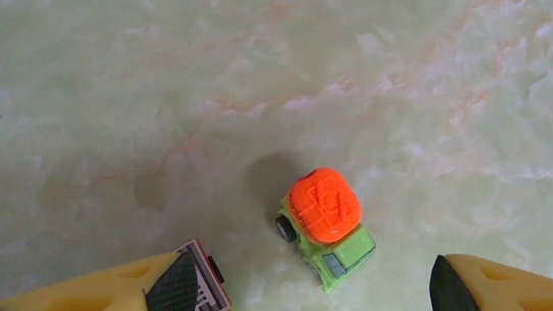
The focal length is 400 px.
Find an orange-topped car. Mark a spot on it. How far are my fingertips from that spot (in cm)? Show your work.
Where the fingertips would meet: at (314, 248), depth ≈ 9.5 cm
Orange-topped car: at (321, 212), depth ≈ 16.1 cm
Ahead = object depth − fingertip depth = 16.1 − 9.5 = 6.6 cm
Right of the fingertips ≈ 0.3 cm
Down from the fingertips ≈ 0.6 cm
Straight-line distance = √(ahead² + right² + down²) = √(6.6² + 0.3² + 0.6²) = 6.6 cm
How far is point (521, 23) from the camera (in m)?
0.264
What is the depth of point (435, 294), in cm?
9.3
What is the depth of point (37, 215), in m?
0.172
